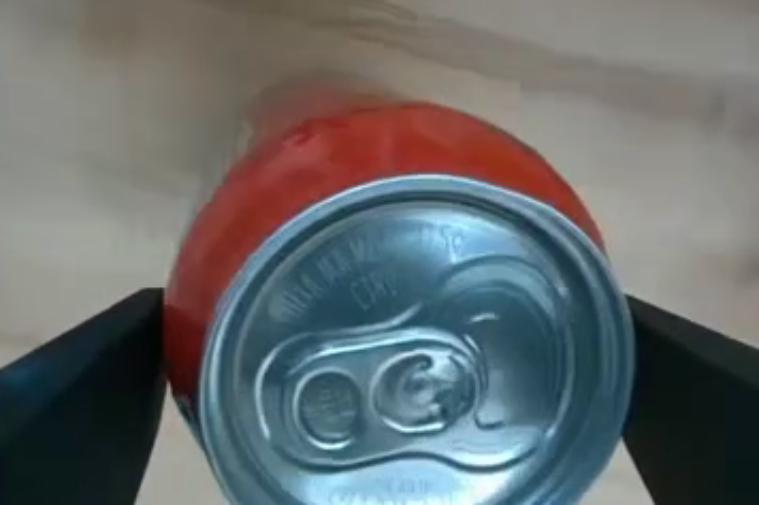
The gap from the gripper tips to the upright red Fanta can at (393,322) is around 2 cm.
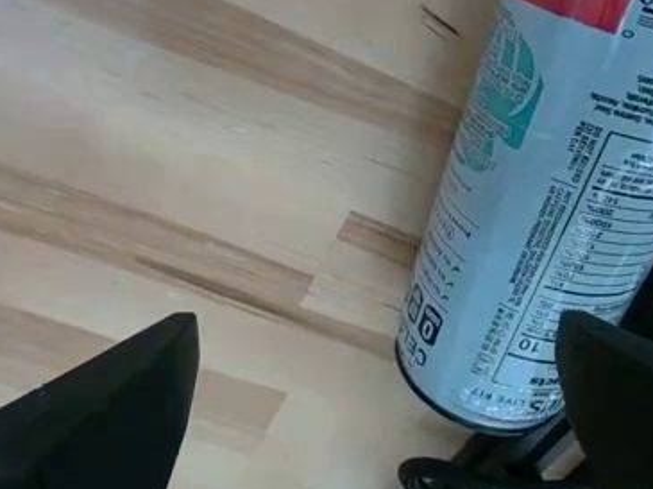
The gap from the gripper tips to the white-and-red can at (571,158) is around 6 cm.
